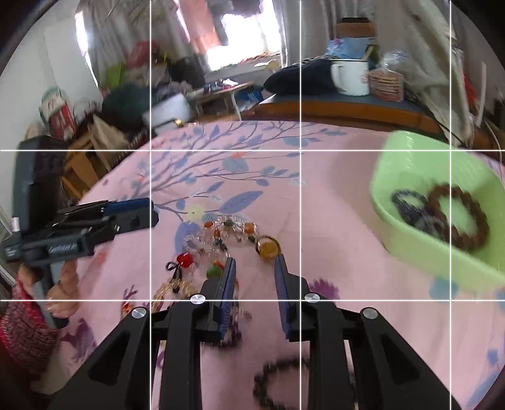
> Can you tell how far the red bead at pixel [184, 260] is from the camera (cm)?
17.8 cm
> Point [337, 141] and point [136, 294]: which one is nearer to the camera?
Point [136, 294]
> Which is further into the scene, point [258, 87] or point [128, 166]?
Point [258, 87]
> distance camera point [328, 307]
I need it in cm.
6.9 cm
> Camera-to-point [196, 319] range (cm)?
6.6 cm
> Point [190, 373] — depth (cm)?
3.9 cm
